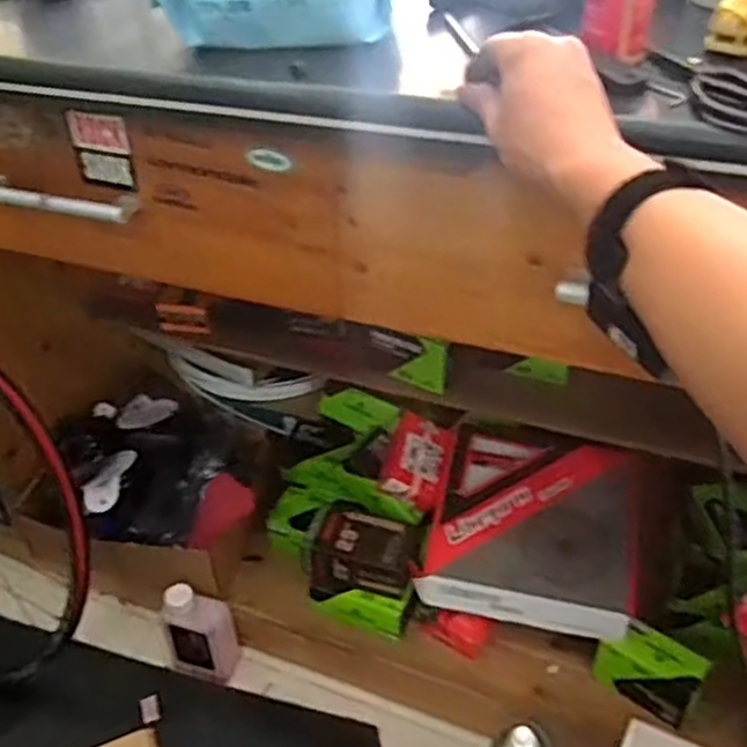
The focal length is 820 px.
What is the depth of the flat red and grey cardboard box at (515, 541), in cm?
107.3
